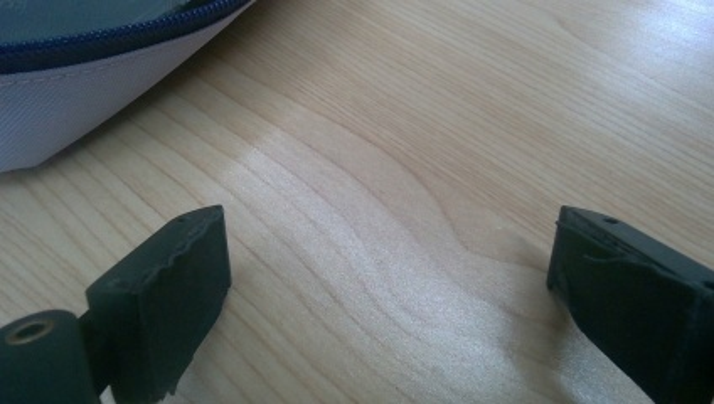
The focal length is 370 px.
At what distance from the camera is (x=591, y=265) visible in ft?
0.24

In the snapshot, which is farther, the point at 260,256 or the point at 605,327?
the point at 260,256

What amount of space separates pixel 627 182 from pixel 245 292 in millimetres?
119

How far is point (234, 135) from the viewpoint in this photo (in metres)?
0.12

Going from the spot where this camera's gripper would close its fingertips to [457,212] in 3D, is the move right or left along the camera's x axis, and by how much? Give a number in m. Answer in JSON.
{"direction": "right", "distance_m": 0.021}

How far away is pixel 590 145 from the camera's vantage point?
0.12 meters

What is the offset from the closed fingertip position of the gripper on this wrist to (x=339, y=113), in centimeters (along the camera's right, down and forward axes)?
(-1.5, -3.7, 1.4)

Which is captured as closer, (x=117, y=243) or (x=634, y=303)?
(x=634, y=303)

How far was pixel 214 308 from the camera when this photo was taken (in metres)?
0.08

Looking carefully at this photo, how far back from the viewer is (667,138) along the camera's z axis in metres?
0.12

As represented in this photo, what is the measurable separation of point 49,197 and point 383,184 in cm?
10.2

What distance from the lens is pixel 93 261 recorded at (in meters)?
0.10

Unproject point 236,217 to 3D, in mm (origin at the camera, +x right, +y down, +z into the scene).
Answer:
(-35, 5, 108)

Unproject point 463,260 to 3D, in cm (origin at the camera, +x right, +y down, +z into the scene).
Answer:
(3.0, 1.6, 10.2)

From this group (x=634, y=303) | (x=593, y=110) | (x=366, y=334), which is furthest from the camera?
(x=593, y=110)

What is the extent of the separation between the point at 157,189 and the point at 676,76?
0.608 ft

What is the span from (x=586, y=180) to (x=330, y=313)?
8.8 centimetres

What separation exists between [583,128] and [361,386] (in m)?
0.11

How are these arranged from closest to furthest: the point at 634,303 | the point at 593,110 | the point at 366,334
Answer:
the point at 634,303
the point at 366,334
the point at 593,110

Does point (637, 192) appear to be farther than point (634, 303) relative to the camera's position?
Yes

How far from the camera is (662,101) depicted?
0.421 ft

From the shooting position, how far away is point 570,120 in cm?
12.4

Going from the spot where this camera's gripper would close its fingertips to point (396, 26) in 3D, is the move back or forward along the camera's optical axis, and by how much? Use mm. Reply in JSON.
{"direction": "forward", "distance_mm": 35}

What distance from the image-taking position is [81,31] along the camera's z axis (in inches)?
5.32

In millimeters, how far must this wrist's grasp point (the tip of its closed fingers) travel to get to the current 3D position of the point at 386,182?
12

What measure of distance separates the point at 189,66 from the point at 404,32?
8.4cm

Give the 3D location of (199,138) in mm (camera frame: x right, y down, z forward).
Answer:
(-52, -21, 121)
